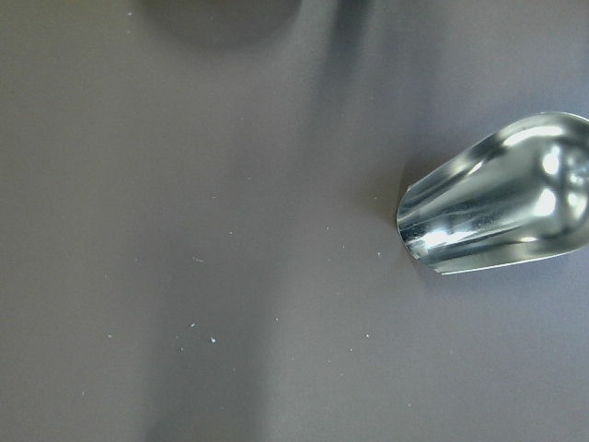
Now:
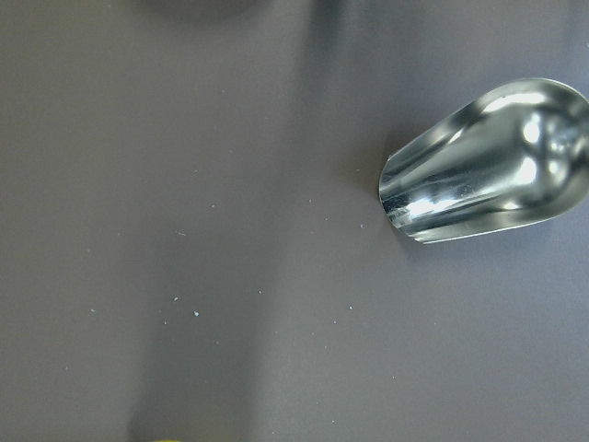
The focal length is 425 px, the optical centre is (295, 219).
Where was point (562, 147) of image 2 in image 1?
[581, 180]
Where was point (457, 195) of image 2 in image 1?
[475, 226]
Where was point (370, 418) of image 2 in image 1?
out of view
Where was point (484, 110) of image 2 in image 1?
[505, 141]
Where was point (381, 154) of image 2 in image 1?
[399, 183]
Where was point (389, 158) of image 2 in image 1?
[408, 189]
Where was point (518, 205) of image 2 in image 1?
[537, 238]
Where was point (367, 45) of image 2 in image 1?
[386, 73]
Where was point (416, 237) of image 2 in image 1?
[434, 267]
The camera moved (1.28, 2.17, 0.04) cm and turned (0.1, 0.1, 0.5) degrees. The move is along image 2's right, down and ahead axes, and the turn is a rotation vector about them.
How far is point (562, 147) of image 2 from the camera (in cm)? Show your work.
Match in image 1: (581, 180)
Lens distortion: small
Without the rotation = (581, 180) rotated by (-0.1, -0.1, -0.5) degrees = (580, 178)
Shift in y = 178 - 147 = 31 px
Pixels from centre = 178 - 219 = -41 px
Depth = (focal length * move down - pixels from centre * move ahead) / shift = (425 * 2.17 - (-41) * 0.04) / 31 = (922.25 - (-1.64)) / 31 = 923.89 / 31 = 29.8 cm
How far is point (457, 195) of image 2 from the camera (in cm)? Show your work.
Match in image 1: (475, 226)
Lens distortion: small
Without the rotation = (475, 226) rotated by (-0.1, -0.1, -0.5) degrees = (474, 225)
Shift in y = 225 - 195 = 30 px
Pixels from centre = 225 - 219 = 6 px
Depth = (focal length * move down - pixels from centre * move ahead) / shift = (425 * 2.17 - 6 * 0.04) / 30 = (922.25 - 0.24) / 30 = 922.01 / 30 = 30.7 cm
